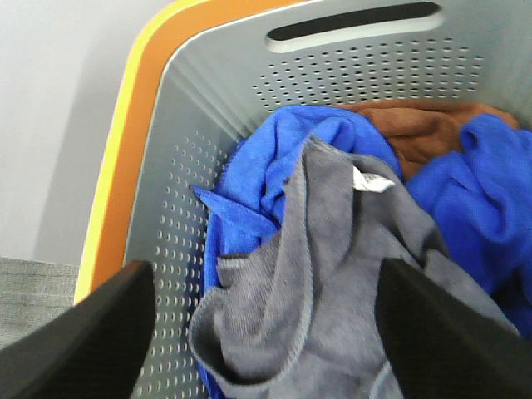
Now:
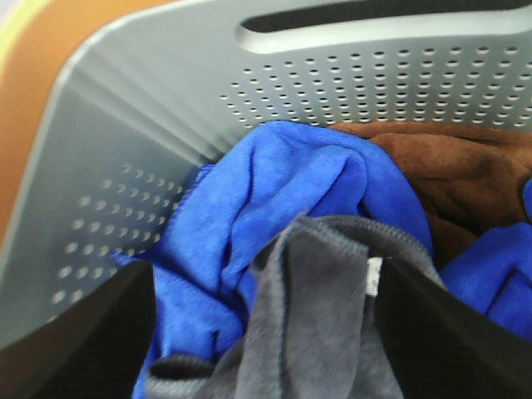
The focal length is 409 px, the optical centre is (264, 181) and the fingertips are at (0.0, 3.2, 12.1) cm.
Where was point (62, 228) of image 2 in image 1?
[166, 162]
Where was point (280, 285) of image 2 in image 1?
[302, 177]
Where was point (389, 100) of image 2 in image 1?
[366, 83]
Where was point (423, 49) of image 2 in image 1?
[379, 44]
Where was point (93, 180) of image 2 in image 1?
[179, 136]
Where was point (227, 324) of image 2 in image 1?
[267, 231]
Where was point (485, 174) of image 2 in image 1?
[435, 130]
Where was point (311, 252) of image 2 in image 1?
[319, 159]
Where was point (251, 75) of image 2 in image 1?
[273, 69]
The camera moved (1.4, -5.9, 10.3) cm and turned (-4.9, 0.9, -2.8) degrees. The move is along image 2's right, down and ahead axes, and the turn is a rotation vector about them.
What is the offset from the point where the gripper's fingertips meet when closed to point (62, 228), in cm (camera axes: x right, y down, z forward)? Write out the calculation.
In image 1: (166, 162)
Lens distortion: small
Corrected for the turn = (166, 162) rotated by (4.9, -0.9, 2.8) degrees = (160, 122)
Disparity in y = 122 - 228 = -106 px
Pixels from centre = 122 - 181 = -59 px
Depth = (focal length × move down - pixels from centre × move ahead) / disparity = (409 × (-5.9) - (-59) × 10.3) / (-106) = (-2413.1 - (-607.7)) / (-106) = -1805.4 / (-106) = 17.0 cm
Right of the camera = (x - centre x) × depth / focal length = (62 - 264) × 17.0 / 409 = -8.4 cm
Down from the camera = (y - centre y) × depth / focal length = (228 - 181) × 17.0 / 409 = 2.0 cm
Offset = (right, down, depth) - fingertips = (-8.4, 2.0, 17.0) - (0.0, 3.2, 12.1) = (-8.4, -1.2, 4.9) cm
If I closed now, would that point be between the fingertips? no
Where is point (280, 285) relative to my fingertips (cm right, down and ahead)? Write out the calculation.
In image 1: (302, 177)
Lens distortion: small
Corrected for the turn = (302, 177) rotated by (4.9, -0.9, 2.8) degrees = (297, 144)
Disparity in y = 144 - 285 = -141 px
Pixels from centre = 144 - 181 = -37 px
Depth = (focal length × move down - pixels from centre × move ahead) / disparity = (409 × (-5.9) - (-37) × 10.3) / (-141) = (-2413.1 - (-381.1)) / (-141) = -2032 / (-141) = 14.4 cm
Right of the camera = (x - centre x) × depth / focal length = (280 - 264) × 14.4 / 409 = 0.6 cm
Down from the camera = (y - centre y) × depth / focal length = (285 - 181) × 14.4 / 409 = 3.7 cm
Offset = (right, down, depth) - fingertips = (0.6, 3.7, 14.4) - (0.0, 3.2, 12.1) = (0.6, 0.5, 2.3) cm
If I closed now, would that point be between the fingertips? no
